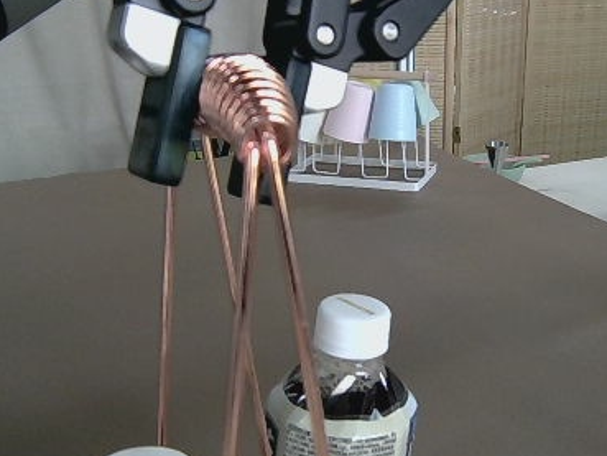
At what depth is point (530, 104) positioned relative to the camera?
230.5cm

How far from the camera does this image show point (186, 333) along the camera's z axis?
0.77m

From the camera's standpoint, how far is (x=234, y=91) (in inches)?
6.68

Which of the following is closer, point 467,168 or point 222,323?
point 222,323

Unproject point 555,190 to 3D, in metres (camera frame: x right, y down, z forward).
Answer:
(0.504, -0.077, 1.485)

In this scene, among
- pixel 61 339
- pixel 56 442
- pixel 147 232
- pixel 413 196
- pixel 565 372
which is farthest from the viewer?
pixel 413 196

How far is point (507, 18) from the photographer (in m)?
2.16

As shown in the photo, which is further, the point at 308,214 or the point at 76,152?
the point at 76,152

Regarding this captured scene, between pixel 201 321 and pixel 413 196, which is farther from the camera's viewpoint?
pixel 413 196

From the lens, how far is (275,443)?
30.9 centimetres

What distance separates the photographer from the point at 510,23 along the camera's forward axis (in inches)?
85.38

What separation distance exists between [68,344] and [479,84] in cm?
158.9

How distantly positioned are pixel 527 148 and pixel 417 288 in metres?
1.66

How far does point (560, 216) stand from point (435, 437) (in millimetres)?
563

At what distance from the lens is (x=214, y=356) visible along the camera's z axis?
719 millimetres

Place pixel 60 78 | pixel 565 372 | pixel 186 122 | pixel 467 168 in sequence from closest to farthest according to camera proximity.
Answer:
pixel 186 122, pixel 565 372, pixel 467 168, pixel 60 78

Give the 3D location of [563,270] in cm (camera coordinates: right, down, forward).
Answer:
(30.3, 5.0, 86.2)

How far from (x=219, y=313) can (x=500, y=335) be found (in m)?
0.29

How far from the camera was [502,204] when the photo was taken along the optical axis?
110.3cm

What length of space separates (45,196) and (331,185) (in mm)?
442

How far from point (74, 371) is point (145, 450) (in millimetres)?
516

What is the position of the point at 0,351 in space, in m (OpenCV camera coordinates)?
(-0.282, 0.116, 0.749)

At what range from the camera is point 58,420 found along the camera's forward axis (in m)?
0.63
